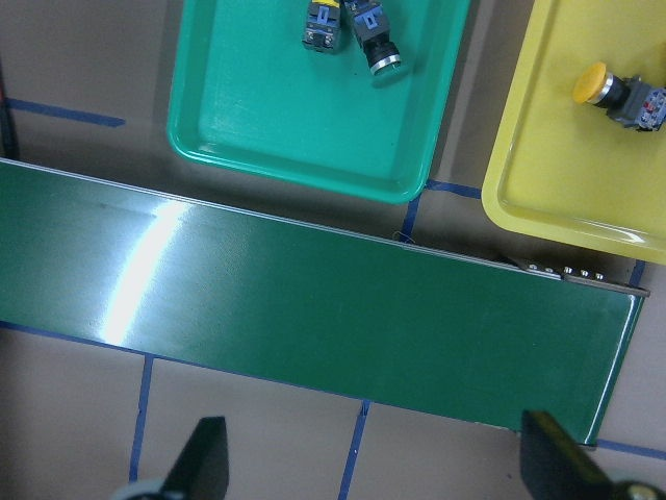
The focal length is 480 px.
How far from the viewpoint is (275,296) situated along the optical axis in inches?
17.36

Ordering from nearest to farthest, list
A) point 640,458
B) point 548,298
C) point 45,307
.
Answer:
point 548,298, point 45,307, point 640,458

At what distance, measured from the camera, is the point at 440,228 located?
48.9 centimetres

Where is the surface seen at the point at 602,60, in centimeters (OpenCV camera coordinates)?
(24.9, -17.7, 45.0)

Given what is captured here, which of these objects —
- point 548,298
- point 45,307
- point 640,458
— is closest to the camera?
point 548,298

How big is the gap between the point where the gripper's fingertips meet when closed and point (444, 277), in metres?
0.282

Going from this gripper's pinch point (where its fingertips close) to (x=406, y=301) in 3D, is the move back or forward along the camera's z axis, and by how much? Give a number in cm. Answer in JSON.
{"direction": "forward", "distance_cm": 27.4}

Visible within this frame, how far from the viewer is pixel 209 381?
1.760 ft

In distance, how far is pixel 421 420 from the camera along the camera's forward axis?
53.0 centimetres

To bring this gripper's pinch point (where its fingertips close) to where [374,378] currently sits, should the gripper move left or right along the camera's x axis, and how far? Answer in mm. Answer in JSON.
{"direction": "right", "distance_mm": 24}

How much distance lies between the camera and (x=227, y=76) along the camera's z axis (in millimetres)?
469

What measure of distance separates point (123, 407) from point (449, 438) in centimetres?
36.8

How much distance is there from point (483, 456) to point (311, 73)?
446 millimetres

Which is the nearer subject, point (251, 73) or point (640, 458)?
point (251, 73)

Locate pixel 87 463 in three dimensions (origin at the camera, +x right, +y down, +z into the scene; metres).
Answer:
(-0.291, 0.251, 0.568)

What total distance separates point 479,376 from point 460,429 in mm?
118

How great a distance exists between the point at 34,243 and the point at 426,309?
362 millimetres

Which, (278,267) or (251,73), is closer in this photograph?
(278,267)

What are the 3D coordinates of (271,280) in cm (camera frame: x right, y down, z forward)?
(-5.8, 2.8, 43.8)

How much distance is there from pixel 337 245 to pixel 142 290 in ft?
0.611

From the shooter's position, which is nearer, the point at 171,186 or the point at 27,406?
the point at 171,186

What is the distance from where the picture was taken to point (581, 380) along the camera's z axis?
440 millimetres

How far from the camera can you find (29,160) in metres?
0.499

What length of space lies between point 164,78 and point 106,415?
0.377m

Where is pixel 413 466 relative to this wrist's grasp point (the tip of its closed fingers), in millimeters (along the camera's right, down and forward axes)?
(76, 185, 383)

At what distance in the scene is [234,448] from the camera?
1.811 ft

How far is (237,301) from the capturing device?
444 mm
